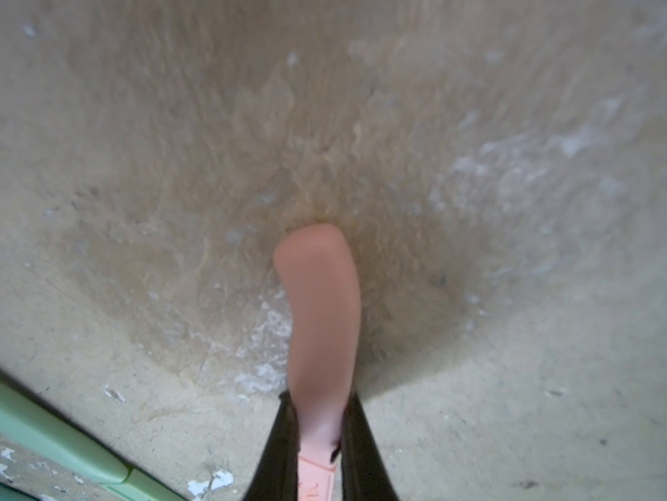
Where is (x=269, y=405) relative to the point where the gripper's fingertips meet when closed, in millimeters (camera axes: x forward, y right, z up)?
(6, -18, -2)

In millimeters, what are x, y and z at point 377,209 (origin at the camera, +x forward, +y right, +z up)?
(62, 10, 8)

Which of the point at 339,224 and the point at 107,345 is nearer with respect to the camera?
the point at 339,224

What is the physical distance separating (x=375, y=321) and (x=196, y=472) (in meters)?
0.127

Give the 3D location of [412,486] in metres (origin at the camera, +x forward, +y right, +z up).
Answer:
(0.120, 0.033, -0.092)

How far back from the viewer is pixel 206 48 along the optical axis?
0.050 m

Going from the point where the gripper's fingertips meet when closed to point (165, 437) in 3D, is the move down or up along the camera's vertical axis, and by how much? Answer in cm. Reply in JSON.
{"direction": "down", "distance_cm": 2.6}

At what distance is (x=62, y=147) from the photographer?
60 mm

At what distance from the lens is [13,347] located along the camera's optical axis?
9.7cm

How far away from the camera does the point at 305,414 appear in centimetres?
8.0

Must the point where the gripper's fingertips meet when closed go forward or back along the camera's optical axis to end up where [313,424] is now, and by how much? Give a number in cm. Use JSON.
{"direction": "back", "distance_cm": 1.7}

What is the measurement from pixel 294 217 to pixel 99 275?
62 millimetres

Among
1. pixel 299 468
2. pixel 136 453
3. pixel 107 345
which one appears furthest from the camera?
pixel 136 453

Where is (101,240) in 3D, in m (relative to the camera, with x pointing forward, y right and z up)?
(0.071, -0.062, 0.003)

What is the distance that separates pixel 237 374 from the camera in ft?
0.308

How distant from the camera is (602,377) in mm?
82

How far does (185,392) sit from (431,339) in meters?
0.089

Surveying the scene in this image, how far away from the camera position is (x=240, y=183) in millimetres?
62

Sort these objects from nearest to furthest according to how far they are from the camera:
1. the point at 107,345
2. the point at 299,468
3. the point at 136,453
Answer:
the point at 299,468, the point at 107,345, the point at 136,453

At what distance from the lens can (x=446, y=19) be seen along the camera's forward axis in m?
0.046

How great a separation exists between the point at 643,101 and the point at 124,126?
97mm

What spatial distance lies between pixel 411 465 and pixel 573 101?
0.394ft

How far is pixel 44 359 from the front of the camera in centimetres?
9.9

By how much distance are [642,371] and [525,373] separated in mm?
28

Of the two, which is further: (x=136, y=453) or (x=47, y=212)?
(x=136, y=453)

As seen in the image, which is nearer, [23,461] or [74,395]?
[74,395]

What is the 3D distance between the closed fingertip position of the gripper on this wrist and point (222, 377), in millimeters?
35
